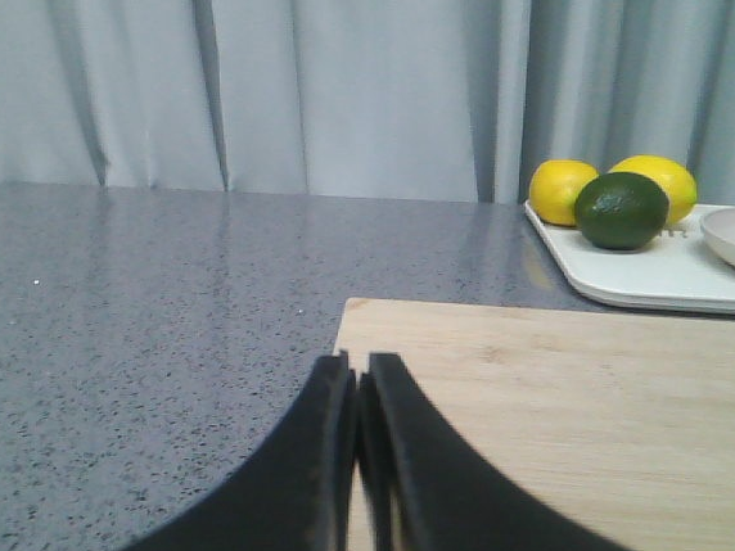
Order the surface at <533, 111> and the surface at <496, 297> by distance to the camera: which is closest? The surface at <496, 297>.
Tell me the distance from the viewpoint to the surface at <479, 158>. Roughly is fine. About 69 cm.
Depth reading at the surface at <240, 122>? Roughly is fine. About 66 cm.
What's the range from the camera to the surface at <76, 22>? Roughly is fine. About 63 cm.
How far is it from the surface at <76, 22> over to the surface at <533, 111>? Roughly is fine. About 48 cm.
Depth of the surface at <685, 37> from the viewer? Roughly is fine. About 63 cm.
